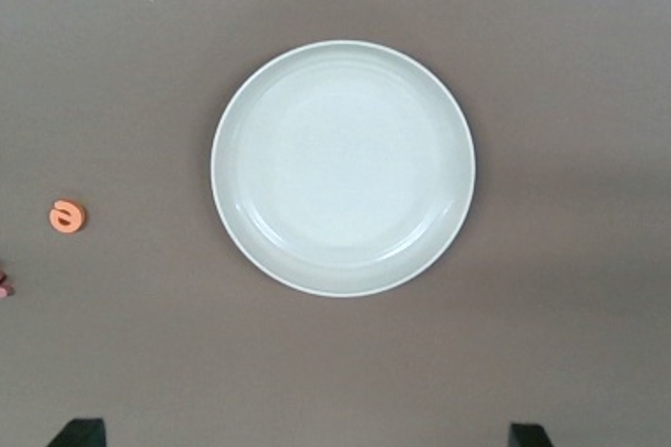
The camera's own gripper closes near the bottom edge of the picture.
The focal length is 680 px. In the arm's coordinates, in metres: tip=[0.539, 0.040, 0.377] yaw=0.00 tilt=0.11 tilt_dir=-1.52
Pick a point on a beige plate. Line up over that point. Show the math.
Beige plate: pixel (342, 166)
Spot straight below the gripper: (336, 157)
Gap right in the image ≈ 0.005 m
Gap up in the image ≈ -0.007 m
Image right, in the arm's axes = (cos(yaw), sin(yaw)) = (cos(0.00), sin(0.00)) = (1.000, 0.000)
Image up, in the arm's axes = (-sin(yaw), cos(yaw)) = (0.000, 1.000)
Move = gap right × image right + gap up × image up = 0.005 × (1.000, 0.000) + (-0.007) × (0.000, 1.000) = (0.005, -0.007) m
Goal = tip + move = (0.539, 0.040) + (0.005, -0.007) = (0.544, 0.033) m
Length of the move = √(0.005² + (-0.007)²) = 0.009 m
Lined up before moving (within 0.02 m)? 0.009 < 0.02, so yes
